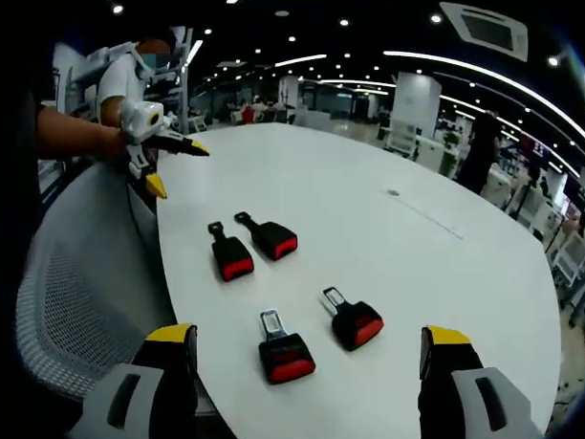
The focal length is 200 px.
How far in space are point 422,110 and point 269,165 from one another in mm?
5117

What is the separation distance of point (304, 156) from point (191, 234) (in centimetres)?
61.4

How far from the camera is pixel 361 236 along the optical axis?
1.277ft

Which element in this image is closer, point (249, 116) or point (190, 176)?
point (190, 176)

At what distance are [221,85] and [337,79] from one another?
354.3cm

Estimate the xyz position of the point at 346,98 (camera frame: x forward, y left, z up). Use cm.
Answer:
(519.5, -158.6, 366.0)

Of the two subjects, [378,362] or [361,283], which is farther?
[361,283]

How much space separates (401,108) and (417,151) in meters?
2.410

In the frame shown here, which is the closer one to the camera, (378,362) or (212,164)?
(378,362)

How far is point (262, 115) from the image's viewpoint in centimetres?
473.6

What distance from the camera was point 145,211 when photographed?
390mm

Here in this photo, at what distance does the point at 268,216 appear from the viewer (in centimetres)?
43.4

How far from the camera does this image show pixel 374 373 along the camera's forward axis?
17.1 centimetres

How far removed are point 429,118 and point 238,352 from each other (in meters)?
5.554

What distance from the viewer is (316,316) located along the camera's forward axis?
24.2cm

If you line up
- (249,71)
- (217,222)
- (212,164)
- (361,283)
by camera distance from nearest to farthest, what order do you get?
(361,283)
(217,222)
(212,164)
(249,71)

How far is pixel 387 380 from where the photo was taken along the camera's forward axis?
6.34 inches

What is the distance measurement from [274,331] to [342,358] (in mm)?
88

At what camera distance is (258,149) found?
3.020ft

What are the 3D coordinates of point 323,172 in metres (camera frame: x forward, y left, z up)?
(0.685, -0.107, 0.163)

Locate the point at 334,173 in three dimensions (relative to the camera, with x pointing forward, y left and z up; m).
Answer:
(0.684, -0.144, 0.161)

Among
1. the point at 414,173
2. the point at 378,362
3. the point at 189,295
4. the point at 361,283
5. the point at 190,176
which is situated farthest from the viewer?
the point at 414,173

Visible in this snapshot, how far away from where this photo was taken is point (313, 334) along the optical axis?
220 mm
